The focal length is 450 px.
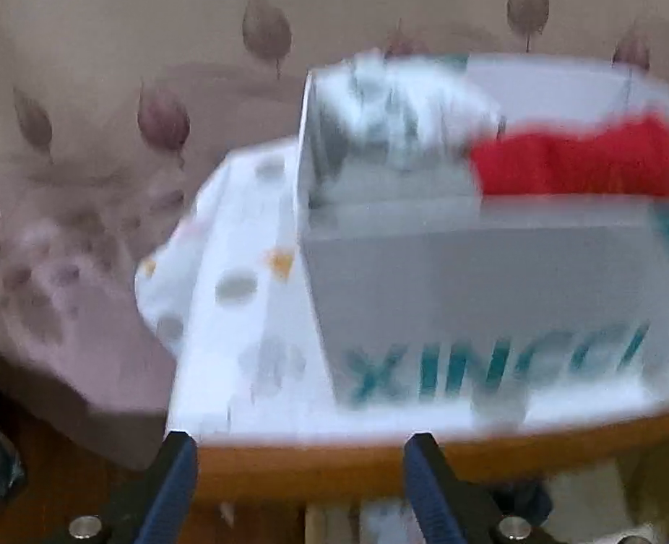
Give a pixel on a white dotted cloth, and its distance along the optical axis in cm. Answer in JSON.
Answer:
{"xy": [235, 285], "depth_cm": 31.4}

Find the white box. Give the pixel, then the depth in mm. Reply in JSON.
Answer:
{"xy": [488, 285], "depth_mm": 167}

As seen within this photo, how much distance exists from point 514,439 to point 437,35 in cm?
42.3

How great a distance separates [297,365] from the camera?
25.1 centimetres

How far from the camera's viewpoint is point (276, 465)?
20.6 centimetres

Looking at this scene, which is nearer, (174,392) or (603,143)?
(603,143)

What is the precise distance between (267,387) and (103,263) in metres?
0.41

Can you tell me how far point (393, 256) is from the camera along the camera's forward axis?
15.9 centimetres

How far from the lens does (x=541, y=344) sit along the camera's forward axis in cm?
19.1

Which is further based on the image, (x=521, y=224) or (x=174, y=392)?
(x=174, y=392)

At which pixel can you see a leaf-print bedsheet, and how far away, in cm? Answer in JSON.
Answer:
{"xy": [90, 39], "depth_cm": 38.8}

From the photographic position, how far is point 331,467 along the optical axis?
0.20 metres

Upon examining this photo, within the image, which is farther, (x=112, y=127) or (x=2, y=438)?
(x=2, y=438)

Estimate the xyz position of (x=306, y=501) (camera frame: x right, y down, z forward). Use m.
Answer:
(-0.013, 0.118, 0.207)

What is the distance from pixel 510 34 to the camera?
0.43 m

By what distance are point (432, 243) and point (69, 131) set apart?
0.47 meters

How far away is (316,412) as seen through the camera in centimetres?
22.4

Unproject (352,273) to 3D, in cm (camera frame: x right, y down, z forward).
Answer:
(0.7, 0.1, 16.5)

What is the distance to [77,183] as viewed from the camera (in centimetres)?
47.1

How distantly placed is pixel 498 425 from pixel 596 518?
0.887ft
